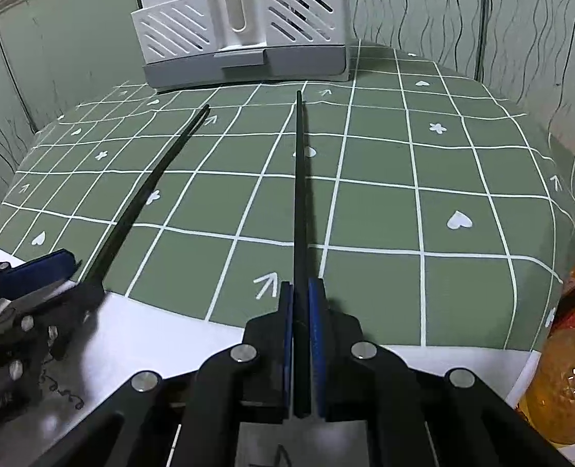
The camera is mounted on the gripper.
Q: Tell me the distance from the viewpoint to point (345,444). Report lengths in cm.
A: 9 centimeters
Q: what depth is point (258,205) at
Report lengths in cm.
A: 18 centimeters
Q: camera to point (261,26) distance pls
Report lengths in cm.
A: 27 centimeters
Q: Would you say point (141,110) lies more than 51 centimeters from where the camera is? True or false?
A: false
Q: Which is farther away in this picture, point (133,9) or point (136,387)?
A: point (133,9)
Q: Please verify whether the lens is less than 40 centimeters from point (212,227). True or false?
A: true
